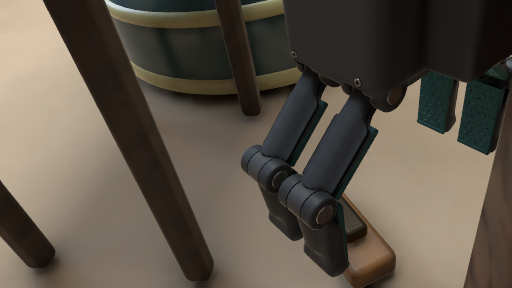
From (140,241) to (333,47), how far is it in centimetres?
40.9

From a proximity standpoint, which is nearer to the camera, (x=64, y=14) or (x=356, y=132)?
(x=356, y=132)

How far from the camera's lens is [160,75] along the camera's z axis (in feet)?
2.350

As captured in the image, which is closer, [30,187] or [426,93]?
[426,93]

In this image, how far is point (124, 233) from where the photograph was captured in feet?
1.713

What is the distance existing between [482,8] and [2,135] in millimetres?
795

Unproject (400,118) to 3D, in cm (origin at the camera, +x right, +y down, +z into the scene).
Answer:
(19.8, -3.5, 59.0)

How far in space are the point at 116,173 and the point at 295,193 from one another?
48.1 cm

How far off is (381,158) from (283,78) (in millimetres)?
206

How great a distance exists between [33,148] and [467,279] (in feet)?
2.136

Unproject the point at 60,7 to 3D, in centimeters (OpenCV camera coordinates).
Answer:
(-11.5, -8.1, 25.4)

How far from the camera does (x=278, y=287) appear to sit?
430 millimetres

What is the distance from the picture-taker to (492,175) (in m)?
0.234

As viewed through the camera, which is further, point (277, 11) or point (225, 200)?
point (277, 11)

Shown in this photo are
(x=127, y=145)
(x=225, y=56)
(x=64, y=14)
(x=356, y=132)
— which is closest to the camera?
(x=356, y=132)

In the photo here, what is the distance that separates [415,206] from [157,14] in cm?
43.9

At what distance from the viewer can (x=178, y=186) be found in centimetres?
37.2

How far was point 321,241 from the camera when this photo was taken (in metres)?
0.193

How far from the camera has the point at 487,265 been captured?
0.246 metres

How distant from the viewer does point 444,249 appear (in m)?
0.429

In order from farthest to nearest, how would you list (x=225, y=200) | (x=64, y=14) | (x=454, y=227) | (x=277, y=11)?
(x=277, y=11) → (x=225, y=200) → (x=454, y=227) → (x=64, y=14)

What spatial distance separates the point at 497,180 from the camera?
0.737 feet

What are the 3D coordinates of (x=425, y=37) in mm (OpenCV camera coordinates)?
(63, -39, 159)
